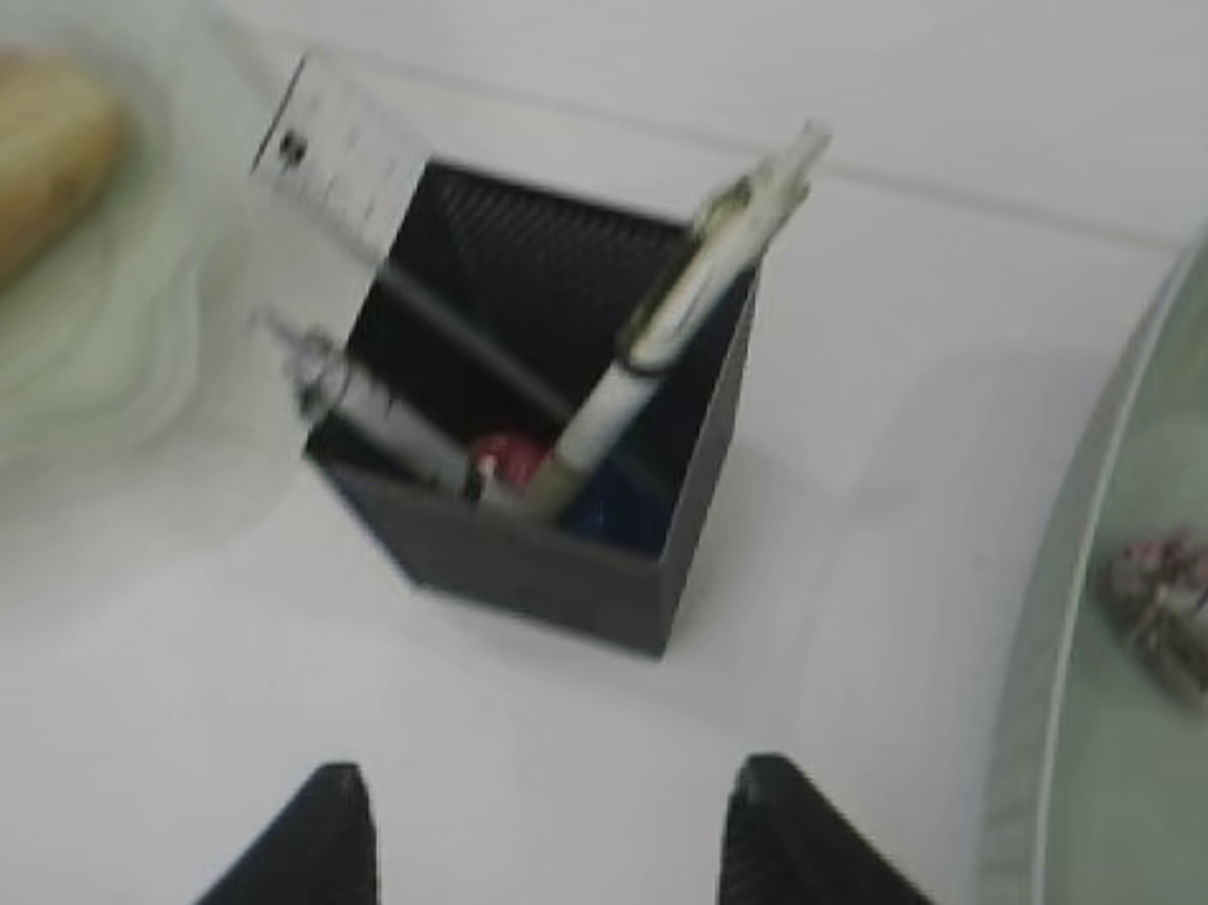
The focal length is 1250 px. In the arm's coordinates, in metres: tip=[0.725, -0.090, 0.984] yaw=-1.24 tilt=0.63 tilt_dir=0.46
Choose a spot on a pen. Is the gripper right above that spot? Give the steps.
Pen: at (738, 224)
Where the gripper would land: (607, 789)
Offset right in the picture ≈ 0.030 m
Offset up in the picture ≈ 0.102 m
Picture right, in the arm's axes = (cos(yaw), sin(yaw)) = (cos(-1.24), sin(-1.24)) = (0.325, -0.946)
Picture up, in the arm's axes = (-sin(yaw), cos(yaw)) = (0.946, 0.325)
Move = offset right · picture right + offset up · picture up = 0.030 · (0.325, -0.946) + 0.102 · (0.946, 0.325) = (0.106, 0.005) m
Target = tip + move = (0.725, -0.090) + (0.106, 0.005) = (0.831, -0.085) m
Length of the move = √(0.106² + 0.005²) = 0.106 m
Lined up (within 0.02 m)? 0.106 ≥ 0.02, so no
